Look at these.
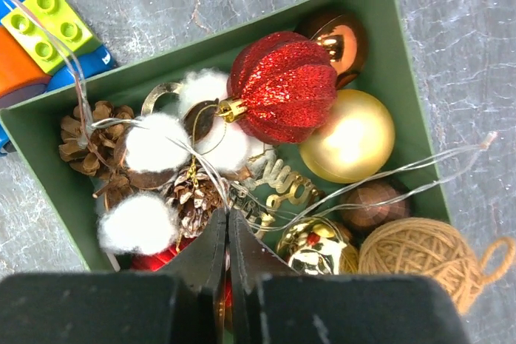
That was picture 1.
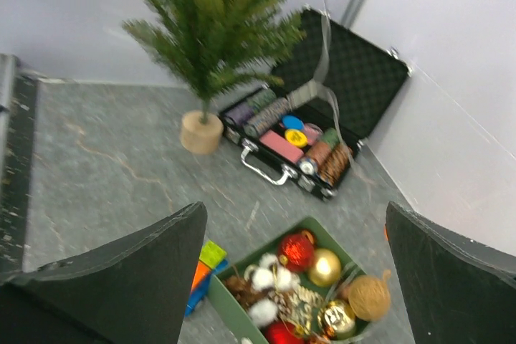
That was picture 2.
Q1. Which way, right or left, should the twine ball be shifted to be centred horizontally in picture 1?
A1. left

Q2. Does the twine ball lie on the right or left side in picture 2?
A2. right

